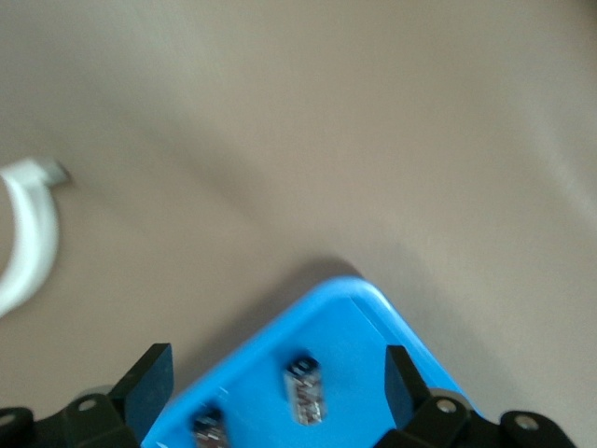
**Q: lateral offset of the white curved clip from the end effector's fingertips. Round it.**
Left by 18 centimeters

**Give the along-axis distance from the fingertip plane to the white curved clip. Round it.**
9 centimeters

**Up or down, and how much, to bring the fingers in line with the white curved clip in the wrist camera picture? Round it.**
Up by 9 centimeters

